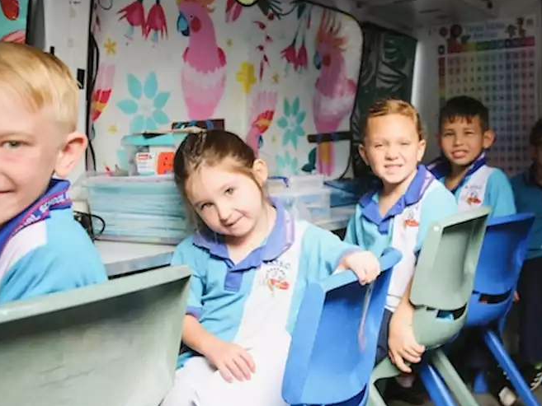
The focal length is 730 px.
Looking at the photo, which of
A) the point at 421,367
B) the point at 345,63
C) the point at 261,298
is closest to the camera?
the point at 261,298

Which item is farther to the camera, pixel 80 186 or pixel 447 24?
pixel 447 24

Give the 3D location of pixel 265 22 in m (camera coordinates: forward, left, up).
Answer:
(2.70, 0.02, 0.66)

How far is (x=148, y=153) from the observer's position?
6.44 feet

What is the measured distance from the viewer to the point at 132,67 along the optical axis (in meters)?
2.18

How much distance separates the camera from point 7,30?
1851 millimetres

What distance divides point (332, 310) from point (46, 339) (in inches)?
21.3

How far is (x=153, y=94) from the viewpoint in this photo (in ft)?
7.40

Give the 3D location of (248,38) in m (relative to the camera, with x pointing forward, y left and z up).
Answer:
(2.63, 0.07, 0.58)

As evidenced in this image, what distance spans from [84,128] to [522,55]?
230 centimetres

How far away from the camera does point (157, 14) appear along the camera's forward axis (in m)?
2.25

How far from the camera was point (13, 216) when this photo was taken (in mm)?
1056

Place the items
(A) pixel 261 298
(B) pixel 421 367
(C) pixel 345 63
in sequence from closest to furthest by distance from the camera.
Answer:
(A) pixel 261 298
(B) pixel 421 367
(C) pixel 345 63

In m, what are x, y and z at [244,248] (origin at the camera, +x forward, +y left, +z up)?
(1.66, 0.06, -0.10)

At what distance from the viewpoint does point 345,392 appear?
128 cm

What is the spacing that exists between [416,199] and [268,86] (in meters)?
0.88

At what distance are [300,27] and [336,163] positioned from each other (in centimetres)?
62

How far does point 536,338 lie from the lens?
2.59 metres

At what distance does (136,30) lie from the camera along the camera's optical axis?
219 cm

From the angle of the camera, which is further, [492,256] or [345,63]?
[345,63]

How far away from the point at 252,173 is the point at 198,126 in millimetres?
667

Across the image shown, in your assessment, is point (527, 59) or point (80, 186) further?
point (527, 59)

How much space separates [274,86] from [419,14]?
1.08 m
